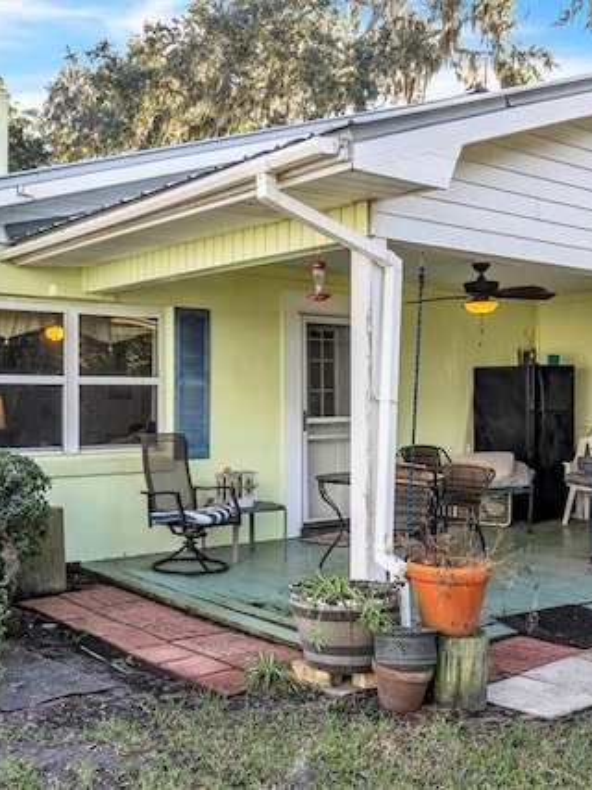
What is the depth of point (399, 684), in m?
3.55
